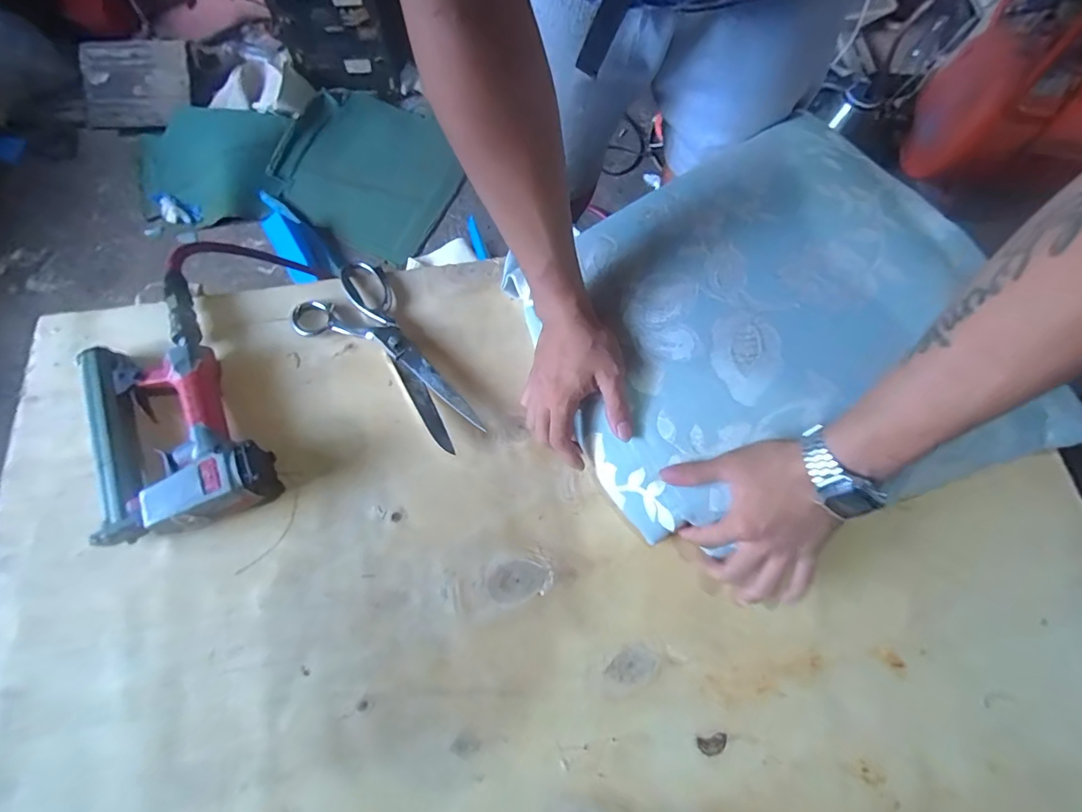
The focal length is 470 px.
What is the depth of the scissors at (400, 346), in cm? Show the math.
Edges: (347, 264), (483, 432)
Physical span across the view ~ 22.0 cm
Apparent span = sqrt((483 - 347)**2 + (432 - 264)**2) = 216 px
Distance from the camera = focal length * physical span / apparent span = 470 * 22.0 / 216 = 47.9 cm
